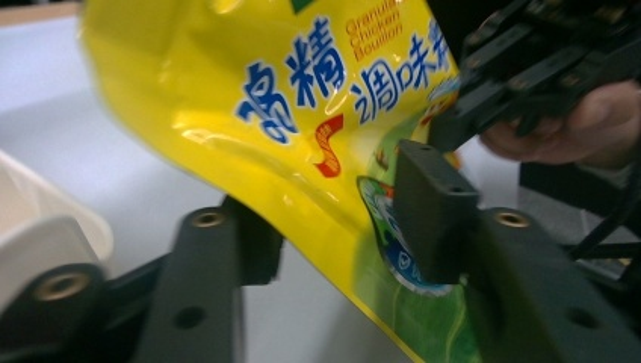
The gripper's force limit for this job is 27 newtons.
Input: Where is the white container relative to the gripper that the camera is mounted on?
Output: Behind its left finger
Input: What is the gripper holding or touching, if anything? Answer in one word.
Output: Pouch
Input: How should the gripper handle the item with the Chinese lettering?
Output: Grip it firmly but gently so the flexible packaging does not slip or tear.
Input: Ranking the surface at (484,220) and the spot @ (303,114) by distance from the camera, which comes out farther?
Output: the spot @ (303,114)
Input: How far does the camera sit from the surface at (278,348) in m?
Output: ~0.160 meters
Input: Which is more close to camera, the surface at (277,325) or the surface at (424,161)?
Output: the surface at (424,161)
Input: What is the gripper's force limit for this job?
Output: 27 newtons
